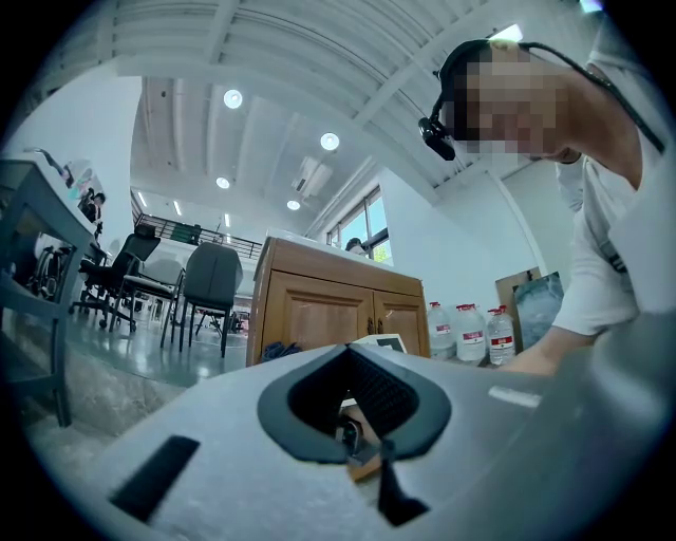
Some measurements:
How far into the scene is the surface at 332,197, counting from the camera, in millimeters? 6220 millimeters
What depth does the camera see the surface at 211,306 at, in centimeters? 102.2 centimeters
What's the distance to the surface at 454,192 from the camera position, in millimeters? 2345 millimeters
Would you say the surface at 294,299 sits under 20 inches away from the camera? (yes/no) Yes
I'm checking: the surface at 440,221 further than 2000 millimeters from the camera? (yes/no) Yes
